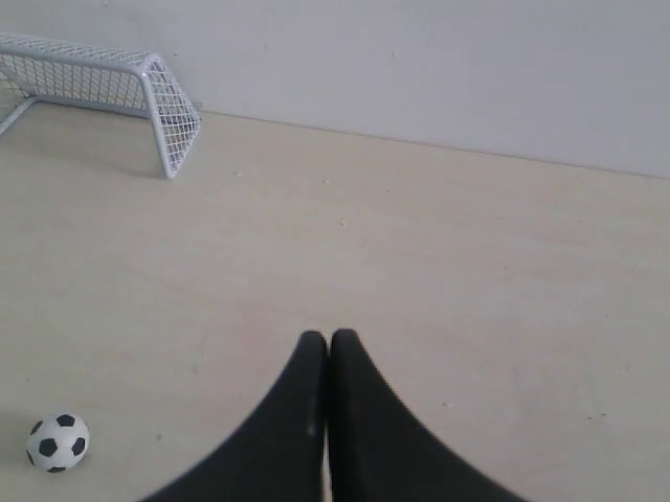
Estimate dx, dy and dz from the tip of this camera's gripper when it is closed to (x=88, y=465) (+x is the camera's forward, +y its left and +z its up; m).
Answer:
(0.220, 0.160, -0.123)

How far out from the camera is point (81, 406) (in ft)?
1.201

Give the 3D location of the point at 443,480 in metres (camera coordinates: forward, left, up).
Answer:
(0.063, -0.013, -0.031)

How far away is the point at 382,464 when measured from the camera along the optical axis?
6.7 cm

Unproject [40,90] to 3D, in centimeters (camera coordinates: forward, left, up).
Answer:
(57.6, 32.4, 15.4)

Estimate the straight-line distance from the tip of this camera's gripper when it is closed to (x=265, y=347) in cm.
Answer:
29.4

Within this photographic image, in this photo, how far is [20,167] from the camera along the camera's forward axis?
0.521m

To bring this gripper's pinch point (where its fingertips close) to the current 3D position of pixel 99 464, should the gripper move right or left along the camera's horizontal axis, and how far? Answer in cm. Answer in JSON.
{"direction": "left", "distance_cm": 15.2}

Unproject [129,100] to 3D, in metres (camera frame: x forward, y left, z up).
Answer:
(0.566, 0.222, 0.140)

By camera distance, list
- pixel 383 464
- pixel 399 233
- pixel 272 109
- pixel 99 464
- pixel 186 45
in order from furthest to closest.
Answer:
pixel 272 109 > pixel 186 45 > pixel 399 233 > pixel 99 464 > pixel 383 464

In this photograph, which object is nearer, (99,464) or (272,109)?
(99,464)

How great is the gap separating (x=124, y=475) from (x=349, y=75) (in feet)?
1.308

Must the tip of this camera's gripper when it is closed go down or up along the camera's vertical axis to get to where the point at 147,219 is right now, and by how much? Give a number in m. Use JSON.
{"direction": "up", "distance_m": 0.042}

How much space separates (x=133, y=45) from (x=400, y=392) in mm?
439

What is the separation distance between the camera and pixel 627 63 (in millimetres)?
464

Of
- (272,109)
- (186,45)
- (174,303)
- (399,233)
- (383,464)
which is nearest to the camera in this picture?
(383,464)

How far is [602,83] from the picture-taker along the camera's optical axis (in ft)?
1.588

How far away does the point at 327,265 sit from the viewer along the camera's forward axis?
18.10 inches

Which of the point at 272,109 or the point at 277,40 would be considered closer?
the point at 277,40

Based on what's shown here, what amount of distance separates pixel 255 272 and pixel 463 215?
21.1cm

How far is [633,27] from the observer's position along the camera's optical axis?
1.440 ft

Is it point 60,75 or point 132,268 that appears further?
point 60,75

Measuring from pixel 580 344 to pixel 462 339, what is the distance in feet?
0.314

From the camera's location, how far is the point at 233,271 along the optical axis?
44.9 centimetres

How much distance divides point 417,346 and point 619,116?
1.018 ft

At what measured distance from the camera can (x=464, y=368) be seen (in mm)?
400

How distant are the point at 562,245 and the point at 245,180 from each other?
1.033 ft
